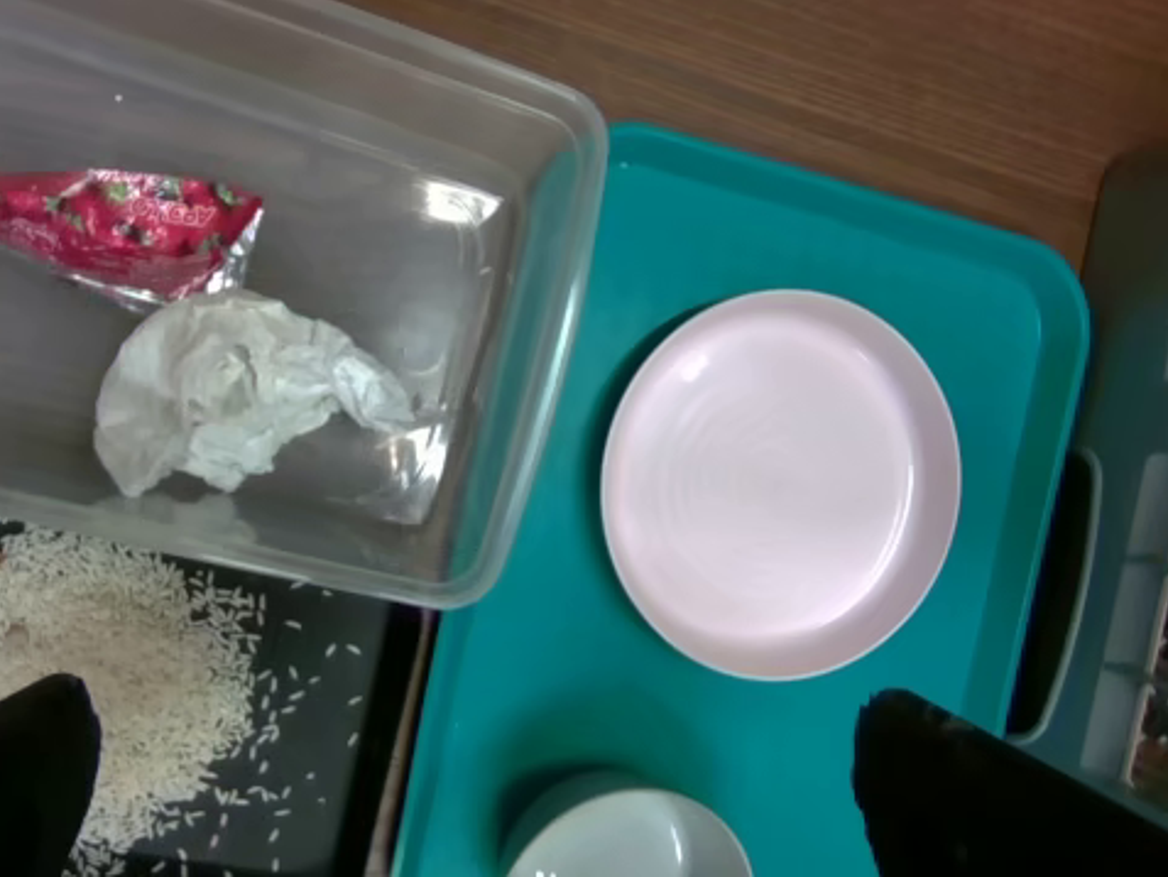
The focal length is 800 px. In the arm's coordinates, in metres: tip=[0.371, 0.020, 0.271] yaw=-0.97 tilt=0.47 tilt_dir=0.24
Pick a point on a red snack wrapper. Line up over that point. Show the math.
Red snack wrapper: pixel (143, 231)
Spot straight below the gripper: (369, 500)
Offset right in the picture ≈ -0.095 m
Offset up in the picture ≈ 0.114 m
Picture right, in the arm's axes = (cos(yaw), sin(yaw)) = (cos(-0.97), sin(-0.97)) = (0.565, -0.825)
Picture up, in the arm's axes = (-sin(yaw), cos(yaw)) = (0.825, 0.565)
Move = offset right × picture right + offset up × picture up = -0.095 × (0.565, -0.825) + 0.114 × (0.825, 0.565) = (0.040, 0.143) m
New position = tip + move = (0.371, 0.020) + (0.040, 0.143) = (0.411, 0.163) m
Length of the move = √(0.040² + 0.143²) = 0.148 m
Lined up to begin with (within 0.02 m)? 0.148 ≥ 0.02, so no
